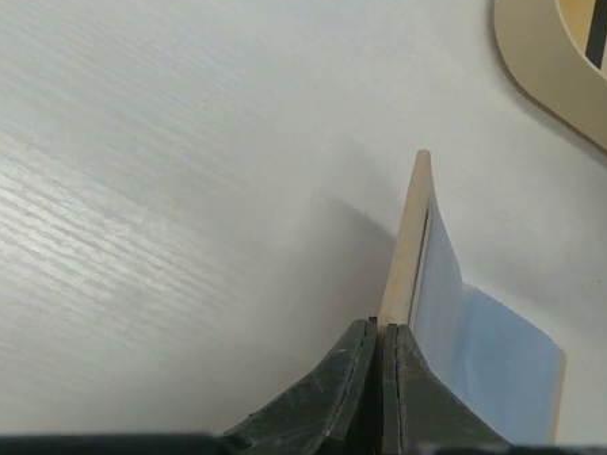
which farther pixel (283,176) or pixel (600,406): pixel (600,406)
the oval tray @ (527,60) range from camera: 25.2 cm
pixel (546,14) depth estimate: 23.1 cm
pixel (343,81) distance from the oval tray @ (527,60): 8.7 cm
